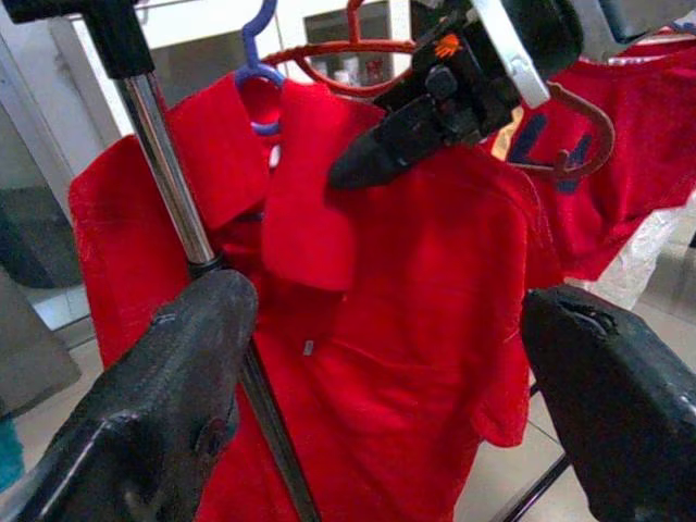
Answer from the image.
Which one is closer up, the surface at (173,372) or the surface at (382,113)? Answer in a sentence.
Answer:
The surface at (173,372) is nearer.
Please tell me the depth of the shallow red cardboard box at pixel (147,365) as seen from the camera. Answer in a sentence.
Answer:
I don't see the shallow red cardboard box anywhere in the frame.
Verify: the surface at (525,480) has smaller depth from the camera than the surface at (97,36). Yes or no?
Answer:
No
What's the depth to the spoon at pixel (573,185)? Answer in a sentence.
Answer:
I can't see the spoon here.
Please tell me the depth of the shirt at pixel (412,326) as seen from the camera. Tell me briefly.
Answer:
352 millimetres, roughly.
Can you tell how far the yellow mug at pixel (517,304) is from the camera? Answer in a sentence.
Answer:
I can't tell, because I don't see any yellow mug.
